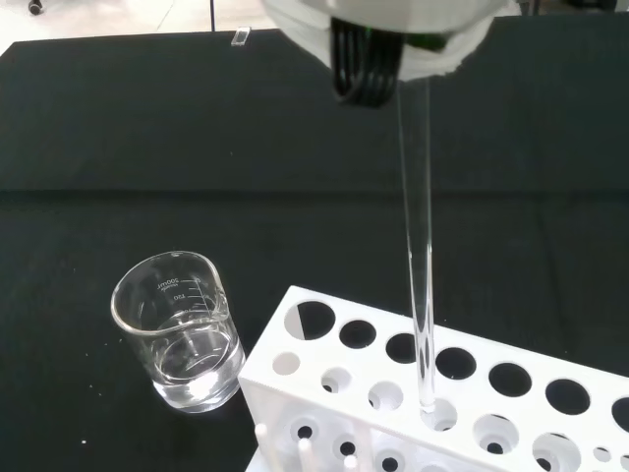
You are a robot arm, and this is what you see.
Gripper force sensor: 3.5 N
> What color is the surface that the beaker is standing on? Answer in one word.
Black
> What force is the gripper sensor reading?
3.5 N
> From the viewpoint of this shot, is the spot at [391, 333] under 0.1 m away?
no
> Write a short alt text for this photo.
A gripper holds a clear glass rod over a white rack with round holes, next to a glass beaker of clear liquid.
> Compute the depth difference, the spot at [246, 454] minus the white test tube rack seen at [413, 394].
Looks like 0.082 m.
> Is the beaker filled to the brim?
No, there is only some clear liquid in the bottom of the beaker.
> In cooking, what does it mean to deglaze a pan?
Adding liquid to loosen the browned bits
> The spot at [557, 41] and the spot at [6, 253]: which of them is farther from the lens?
Looks like the spot at [557, 41].
